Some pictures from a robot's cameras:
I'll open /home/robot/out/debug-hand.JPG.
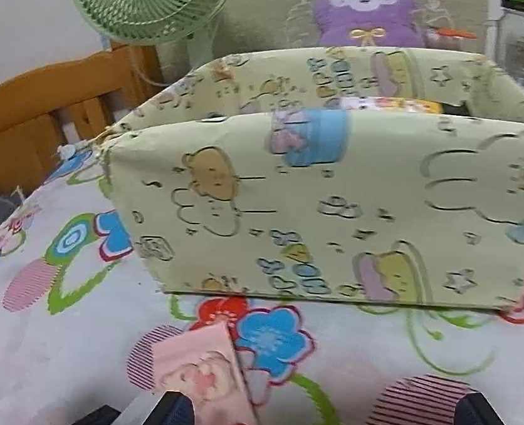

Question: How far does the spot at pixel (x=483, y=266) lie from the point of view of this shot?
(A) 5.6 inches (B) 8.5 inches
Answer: (A)

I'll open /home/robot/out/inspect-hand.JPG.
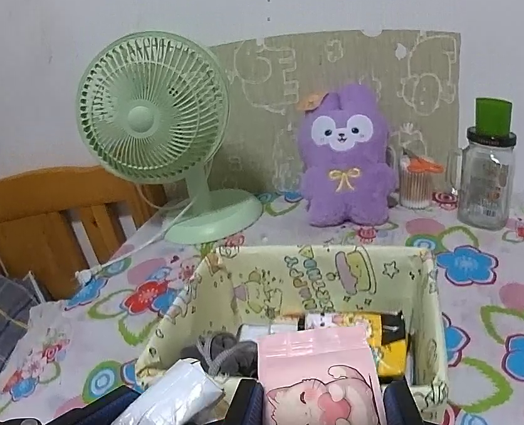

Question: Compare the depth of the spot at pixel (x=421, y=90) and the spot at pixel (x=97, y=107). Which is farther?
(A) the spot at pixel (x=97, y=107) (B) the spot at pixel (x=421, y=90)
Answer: (B)

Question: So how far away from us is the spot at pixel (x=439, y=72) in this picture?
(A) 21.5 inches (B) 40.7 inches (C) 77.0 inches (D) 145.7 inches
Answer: (A)

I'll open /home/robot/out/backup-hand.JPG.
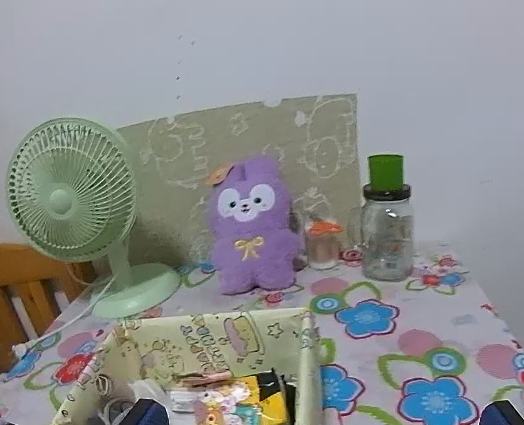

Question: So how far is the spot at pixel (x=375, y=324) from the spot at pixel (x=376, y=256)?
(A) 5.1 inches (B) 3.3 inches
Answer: (A)

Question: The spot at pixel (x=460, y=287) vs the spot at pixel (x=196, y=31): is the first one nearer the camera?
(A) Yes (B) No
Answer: (A)

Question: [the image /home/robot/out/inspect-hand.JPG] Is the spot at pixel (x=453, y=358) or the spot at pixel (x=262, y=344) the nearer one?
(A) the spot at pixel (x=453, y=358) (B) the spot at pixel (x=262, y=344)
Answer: (B)

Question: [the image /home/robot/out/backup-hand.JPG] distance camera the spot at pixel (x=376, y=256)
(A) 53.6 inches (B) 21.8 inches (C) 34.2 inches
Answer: (B)

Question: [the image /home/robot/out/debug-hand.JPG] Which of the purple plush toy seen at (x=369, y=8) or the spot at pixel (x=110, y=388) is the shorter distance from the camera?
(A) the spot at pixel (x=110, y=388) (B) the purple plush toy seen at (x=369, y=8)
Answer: (A)

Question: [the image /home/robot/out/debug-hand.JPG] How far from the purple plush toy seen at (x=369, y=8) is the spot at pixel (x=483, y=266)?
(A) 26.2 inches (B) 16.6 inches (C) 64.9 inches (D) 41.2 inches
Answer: (B)

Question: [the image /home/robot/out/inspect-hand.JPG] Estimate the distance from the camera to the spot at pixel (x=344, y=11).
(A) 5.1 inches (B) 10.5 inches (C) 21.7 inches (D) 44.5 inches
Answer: (C)

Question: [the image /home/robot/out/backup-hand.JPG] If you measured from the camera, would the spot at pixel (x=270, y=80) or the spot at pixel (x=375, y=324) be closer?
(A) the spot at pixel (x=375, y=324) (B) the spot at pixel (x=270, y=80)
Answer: (A)

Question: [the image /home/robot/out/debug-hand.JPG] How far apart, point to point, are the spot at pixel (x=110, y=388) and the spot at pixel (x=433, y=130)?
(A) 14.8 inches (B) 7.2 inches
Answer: (B)

